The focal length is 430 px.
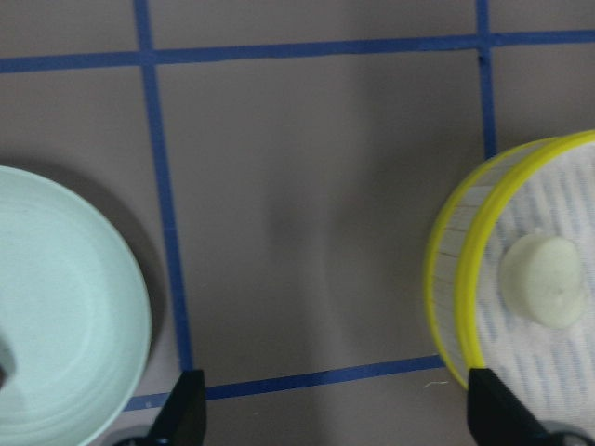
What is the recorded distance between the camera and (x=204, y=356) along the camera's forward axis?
1.018 ft

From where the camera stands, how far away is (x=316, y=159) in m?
0.312

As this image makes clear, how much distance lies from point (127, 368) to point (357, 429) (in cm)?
17.4

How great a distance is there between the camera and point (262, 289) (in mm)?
313

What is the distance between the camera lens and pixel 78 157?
0.960 ft

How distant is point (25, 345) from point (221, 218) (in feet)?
0.519

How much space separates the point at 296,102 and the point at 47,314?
0.226m

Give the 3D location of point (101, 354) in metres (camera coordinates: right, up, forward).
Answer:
(-0.138, -0.092, 0.297)

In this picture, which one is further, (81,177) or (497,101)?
(497,101)

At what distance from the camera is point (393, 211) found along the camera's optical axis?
32.0cm

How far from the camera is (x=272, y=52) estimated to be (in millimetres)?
304

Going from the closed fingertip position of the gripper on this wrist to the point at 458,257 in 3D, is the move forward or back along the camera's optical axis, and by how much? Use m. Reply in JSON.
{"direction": "forward", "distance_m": 0.111}

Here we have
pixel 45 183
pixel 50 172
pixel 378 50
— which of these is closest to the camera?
pixel 45 183

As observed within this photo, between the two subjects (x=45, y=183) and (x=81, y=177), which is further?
(x=81, y=177)

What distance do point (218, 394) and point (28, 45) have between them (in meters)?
0.274

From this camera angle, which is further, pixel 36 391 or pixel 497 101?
pixel 497 101

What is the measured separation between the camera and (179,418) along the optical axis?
11.8 cm

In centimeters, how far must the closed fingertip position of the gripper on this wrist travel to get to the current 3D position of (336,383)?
17.5

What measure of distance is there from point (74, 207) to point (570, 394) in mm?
361

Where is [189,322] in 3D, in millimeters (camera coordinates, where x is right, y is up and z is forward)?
(-80, -72, 308)

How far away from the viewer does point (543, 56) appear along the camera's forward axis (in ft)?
1.074

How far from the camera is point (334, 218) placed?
1.036ft

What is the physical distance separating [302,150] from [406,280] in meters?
0.125

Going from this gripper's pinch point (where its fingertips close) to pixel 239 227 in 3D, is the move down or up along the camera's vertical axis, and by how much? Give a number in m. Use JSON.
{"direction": "up", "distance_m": 0.055}

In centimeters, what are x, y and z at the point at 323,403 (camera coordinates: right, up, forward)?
(1.7, -13.6, 32.3)

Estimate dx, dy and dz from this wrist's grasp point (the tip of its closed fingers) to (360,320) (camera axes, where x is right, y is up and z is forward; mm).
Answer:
(32, -15, 162)

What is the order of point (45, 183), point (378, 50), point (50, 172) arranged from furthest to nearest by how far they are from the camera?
point (378, 50) > point (50, 172) > point (45, 183)
